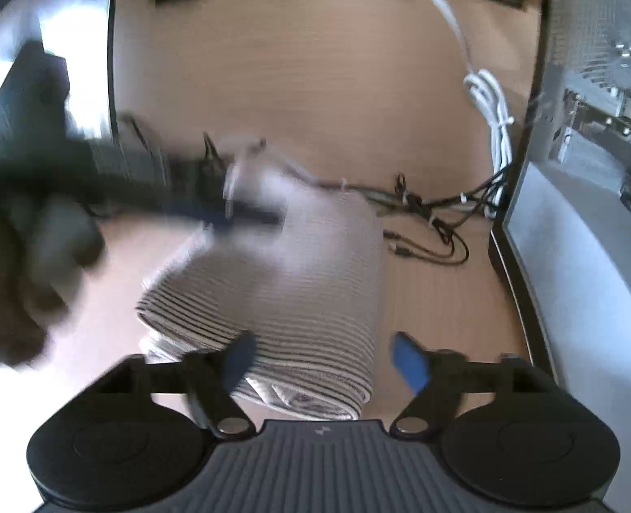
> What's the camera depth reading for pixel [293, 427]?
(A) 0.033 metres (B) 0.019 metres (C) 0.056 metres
(C) 0.056 metres
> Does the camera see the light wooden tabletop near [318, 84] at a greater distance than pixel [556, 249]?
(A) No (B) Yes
(B) Yes
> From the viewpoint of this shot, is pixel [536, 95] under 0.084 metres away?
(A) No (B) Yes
(A) No
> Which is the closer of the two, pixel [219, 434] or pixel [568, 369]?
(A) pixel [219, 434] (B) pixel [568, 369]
(A) pixel [219, 434]
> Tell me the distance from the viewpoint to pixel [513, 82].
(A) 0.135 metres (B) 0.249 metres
(B) 0.249 metres
